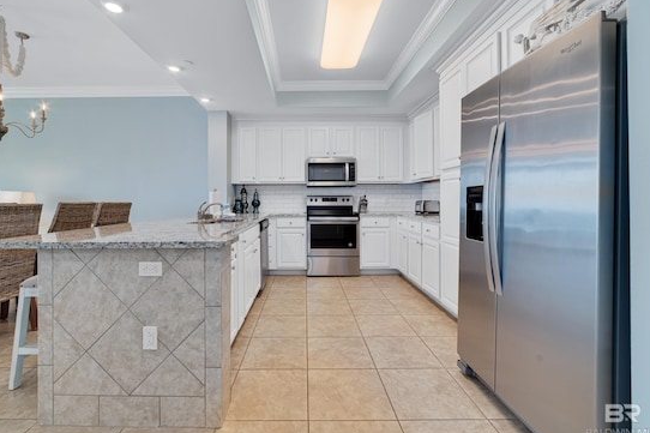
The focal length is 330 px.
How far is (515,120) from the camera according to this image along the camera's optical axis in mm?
1586

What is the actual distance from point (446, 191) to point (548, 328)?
1.88 m

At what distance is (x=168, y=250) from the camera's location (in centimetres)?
159

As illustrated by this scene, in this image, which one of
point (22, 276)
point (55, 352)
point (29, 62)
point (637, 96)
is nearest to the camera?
point (637, 96)

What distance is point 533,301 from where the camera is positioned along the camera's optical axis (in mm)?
1503

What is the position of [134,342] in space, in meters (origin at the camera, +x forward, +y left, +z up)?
(1.60, 0.96, -0.63)

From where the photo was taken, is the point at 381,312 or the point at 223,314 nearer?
the point at 223,314

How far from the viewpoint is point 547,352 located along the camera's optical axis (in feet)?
4.70

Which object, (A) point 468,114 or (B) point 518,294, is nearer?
(B) point 518,294

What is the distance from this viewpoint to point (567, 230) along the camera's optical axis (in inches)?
52.0

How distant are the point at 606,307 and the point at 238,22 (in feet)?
8.36

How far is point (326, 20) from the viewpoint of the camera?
9.36 feet

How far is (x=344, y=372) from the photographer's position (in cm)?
218

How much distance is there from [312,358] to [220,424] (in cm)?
85

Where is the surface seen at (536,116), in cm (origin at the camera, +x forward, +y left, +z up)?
(145, -91, 43)

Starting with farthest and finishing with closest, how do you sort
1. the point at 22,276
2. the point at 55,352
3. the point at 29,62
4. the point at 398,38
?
the point at 29,62 > the point at 398,38 > the point at 22,276 > the point at 55,352

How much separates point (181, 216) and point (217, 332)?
3818mm

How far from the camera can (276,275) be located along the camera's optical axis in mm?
4876

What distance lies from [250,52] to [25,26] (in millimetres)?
2410

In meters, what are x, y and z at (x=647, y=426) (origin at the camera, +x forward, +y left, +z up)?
(1.16, -1.03, -0.67)

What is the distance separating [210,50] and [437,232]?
2743 mm

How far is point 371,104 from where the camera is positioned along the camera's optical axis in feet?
14.6
